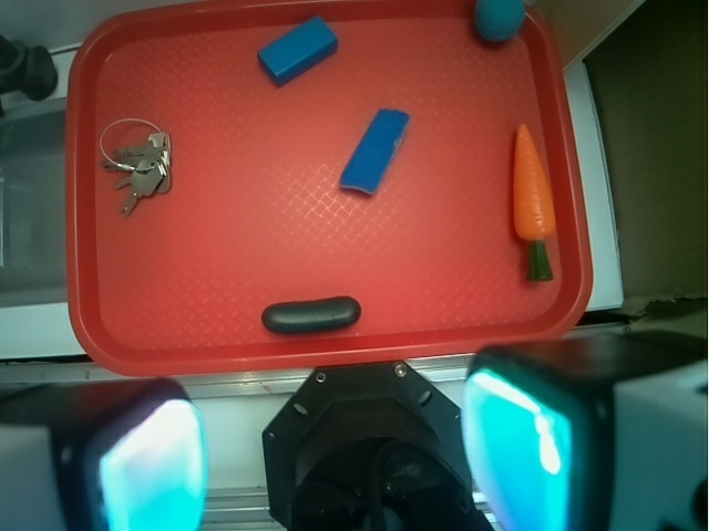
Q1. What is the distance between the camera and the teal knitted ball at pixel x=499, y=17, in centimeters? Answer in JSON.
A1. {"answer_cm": 27.7}

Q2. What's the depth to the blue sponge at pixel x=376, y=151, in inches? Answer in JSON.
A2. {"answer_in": 11.2}

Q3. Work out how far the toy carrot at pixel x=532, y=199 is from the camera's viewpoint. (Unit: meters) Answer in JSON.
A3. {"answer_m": 0.275}

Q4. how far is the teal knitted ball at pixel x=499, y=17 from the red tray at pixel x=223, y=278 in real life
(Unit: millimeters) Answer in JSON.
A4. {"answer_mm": 305}

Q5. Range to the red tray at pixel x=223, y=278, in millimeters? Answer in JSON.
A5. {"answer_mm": 290}

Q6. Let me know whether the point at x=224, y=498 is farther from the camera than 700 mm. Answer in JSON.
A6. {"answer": false}

